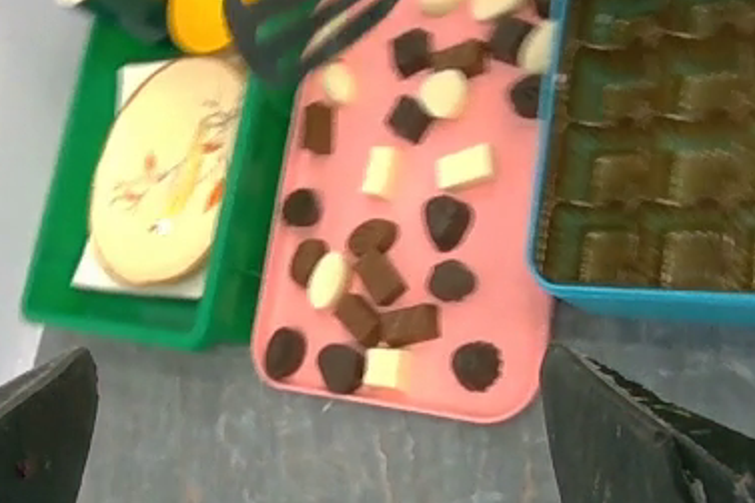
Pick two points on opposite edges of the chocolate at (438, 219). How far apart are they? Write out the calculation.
True size ≈ 3.0 cm
Edge pixels: (423, 212), (466, 233)
Size in the image = sqrt((466 - 423)^2 + (233 - 212)^2) = 48 px
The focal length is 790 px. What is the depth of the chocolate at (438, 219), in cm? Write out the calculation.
Depth = focal length * true size / size in the image = 790 * 3.0 / 48 = 49.4 cm
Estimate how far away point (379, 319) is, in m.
0.498
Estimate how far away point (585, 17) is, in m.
0.424
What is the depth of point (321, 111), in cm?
57.3
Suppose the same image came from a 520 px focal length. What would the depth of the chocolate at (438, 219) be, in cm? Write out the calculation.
Depth = focal length * true size / size in the image = 520 * 3.0 / 48 = 32.5 cm
